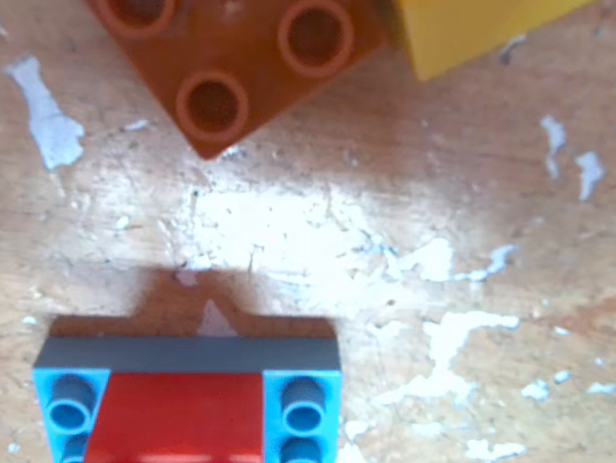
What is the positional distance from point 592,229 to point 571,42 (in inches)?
1.45

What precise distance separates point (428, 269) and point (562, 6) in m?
0.06

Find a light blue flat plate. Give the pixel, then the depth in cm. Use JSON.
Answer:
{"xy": [299, 428], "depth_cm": 12.1}

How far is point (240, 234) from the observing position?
112 mm

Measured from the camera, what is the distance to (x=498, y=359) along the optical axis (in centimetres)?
13.3

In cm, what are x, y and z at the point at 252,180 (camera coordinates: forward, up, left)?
(10.6, 0.9, 1.1)

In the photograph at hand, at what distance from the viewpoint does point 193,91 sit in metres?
0.08

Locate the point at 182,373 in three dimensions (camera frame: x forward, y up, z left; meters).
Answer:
(0.118, -0.027, 0.026)

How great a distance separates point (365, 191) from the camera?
10.9cm

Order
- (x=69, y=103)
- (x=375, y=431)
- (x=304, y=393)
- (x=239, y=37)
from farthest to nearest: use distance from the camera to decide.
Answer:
(x=375, y=431)
(x=304, y=393)
(x=69, y=103)
(x=239, y=37)

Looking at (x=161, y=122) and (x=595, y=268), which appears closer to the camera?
(x=161, y=122)

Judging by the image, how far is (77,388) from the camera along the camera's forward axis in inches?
4.54

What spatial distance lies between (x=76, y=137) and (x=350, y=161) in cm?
5.0

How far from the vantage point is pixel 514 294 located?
0.407 feet

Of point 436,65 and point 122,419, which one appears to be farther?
point 122,419

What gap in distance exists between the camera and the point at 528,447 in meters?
0.15

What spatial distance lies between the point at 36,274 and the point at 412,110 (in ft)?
0.26

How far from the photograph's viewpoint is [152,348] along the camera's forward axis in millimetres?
121
